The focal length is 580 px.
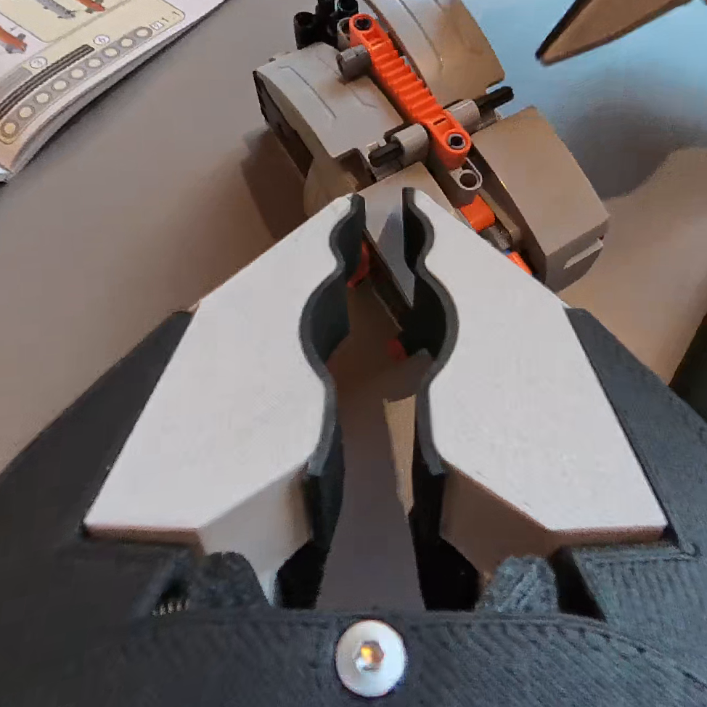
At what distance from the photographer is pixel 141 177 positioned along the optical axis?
21.8 cm

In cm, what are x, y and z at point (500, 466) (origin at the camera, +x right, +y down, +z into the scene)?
(1.8, 1.3, 7.3)

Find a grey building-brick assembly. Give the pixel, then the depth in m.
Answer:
[544,195], 0.156 m

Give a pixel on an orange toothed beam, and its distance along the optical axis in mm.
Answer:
(400, 82), 154 mm

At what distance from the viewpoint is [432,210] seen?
0.389 feet

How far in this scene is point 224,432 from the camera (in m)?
0.079

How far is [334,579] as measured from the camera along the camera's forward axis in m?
0.183

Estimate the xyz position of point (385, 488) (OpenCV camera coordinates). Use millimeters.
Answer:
(11, 39, 189)

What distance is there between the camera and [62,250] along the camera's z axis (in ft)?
0.690

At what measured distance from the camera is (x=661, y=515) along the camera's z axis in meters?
0.067

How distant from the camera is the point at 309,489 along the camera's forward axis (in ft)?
0.244

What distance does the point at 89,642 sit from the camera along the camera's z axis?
6.2cm
